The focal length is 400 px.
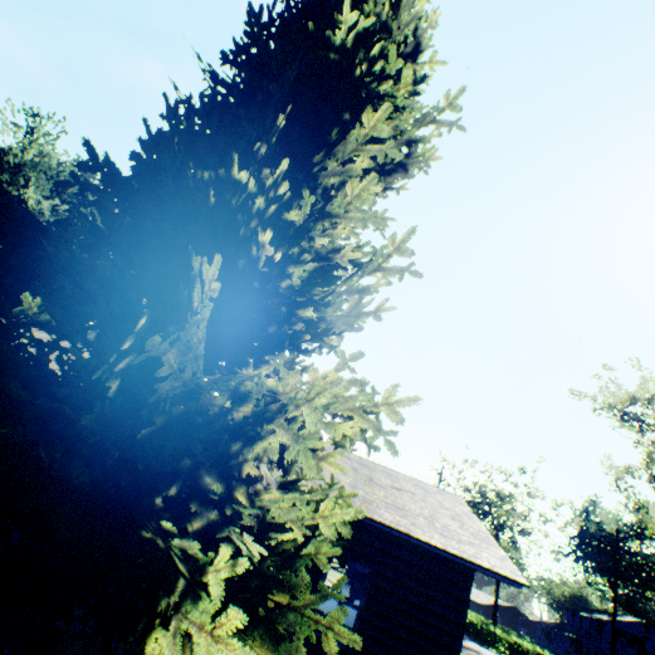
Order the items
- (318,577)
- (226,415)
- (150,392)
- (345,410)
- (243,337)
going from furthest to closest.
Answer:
(318,577), (243,337), (345,410), (150,392), (226,415)

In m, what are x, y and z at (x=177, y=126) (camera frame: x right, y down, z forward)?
(-2.35, -3.15, 6.06)

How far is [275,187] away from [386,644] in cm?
952

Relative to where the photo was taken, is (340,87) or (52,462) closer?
(52,462)

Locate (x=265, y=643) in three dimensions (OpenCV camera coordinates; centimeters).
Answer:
(-79, 395, 513)

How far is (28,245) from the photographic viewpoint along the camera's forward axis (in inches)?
1024

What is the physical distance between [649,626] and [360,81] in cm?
8508

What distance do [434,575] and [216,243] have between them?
8575 mm

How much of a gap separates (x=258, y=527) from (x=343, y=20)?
996 centimetres

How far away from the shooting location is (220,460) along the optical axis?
5.34m

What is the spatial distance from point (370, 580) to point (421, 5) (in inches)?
572

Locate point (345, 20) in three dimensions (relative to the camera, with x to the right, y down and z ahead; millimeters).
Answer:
(357, -6502, 8360)

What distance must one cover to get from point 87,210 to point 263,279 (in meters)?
29.8

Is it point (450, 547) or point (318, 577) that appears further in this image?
point (318, 577)

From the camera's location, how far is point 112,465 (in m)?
5.27

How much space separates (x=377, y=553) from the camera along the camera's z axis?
9511 millimetres

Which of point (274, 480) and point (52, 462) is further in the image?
point (274, 480)

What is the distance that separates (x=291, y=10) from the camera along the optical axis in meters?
11.3

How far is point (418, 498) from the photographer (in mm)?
11989

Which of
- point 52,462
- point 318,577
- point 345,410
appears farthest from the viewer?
point 318,577

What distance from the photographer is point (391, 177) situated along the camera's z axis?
11.4 metres

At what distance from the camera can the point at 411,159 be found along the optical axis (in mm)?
10990

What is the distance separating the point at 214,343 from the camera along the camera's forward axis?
7.93 metres
